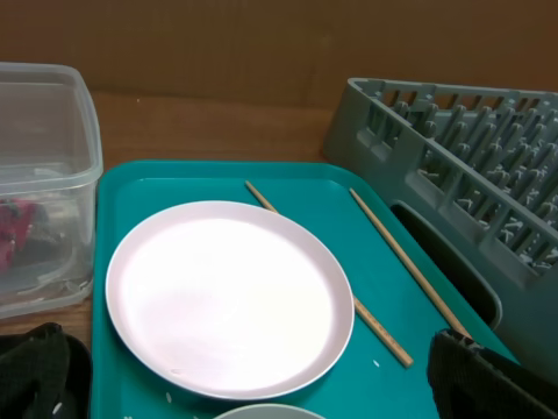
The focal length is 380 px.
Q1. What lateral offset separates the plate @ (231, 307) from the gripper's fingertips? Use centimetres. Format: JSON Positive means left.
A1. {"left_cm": 1.3}

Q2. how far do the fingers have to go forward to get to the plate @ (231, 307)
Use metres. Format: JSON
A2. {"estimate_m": 0.153}

